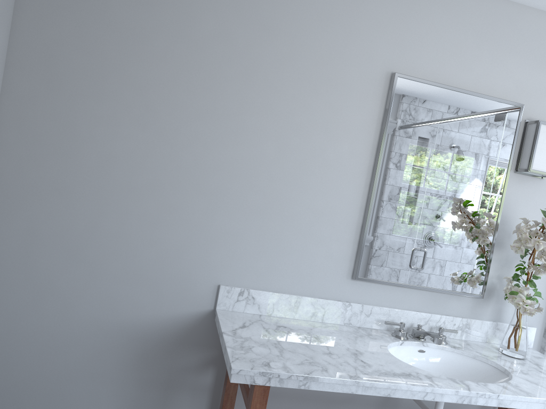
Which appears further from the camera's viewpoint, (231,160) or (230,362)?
(231,160)

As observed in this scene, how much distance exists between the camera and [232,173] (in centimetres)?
208

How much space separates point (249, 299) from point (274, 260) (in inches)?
8.2

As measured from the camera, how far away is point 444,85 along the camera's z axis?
222 centimetres

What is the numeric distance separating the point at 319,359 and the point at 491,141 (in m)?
1.37

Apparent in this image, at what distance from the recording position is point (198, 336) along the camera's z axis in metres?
2.11

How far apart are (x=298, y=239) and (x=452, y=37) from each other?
1.20 metres

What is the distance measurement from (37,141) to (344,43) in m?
1.38

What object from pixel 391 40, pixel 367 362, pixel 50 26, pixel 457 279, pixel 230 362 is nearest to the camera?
pixel 230 362

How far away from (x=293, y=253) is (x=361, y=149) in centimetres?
58

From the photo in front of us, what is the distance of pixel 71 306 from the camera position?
78.6 inches

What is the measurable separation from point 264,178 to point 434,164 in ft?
2.69

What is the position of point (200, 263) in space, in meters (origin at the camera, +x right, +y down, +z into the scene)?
(-0.32, 0.26, 2.09)

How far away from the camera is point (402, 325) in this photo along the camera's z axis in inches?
86.3

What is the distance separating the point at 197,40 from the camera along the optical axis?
2007mm

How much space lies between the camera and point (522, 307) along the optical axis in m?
2.09

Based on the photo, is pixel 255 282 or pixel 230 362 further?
pixel 255 282

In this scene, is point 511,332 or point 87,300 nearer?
point 87,300

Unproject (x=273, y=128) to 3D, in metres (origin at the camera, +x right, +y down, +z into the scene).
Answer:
(0.00, -0.34, 2.10)

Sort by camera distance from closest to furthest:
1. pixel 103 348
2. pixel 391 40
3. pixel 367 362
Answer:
pixel 367 362 < pixel 103 348 < pixel 391 40

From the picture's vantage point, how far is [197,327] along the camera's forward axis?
6.92 ft

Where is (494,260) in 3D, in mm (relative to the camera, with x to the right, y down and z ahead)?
(1116, 283, 2381)

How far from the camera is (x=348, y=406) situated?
7.51 ft
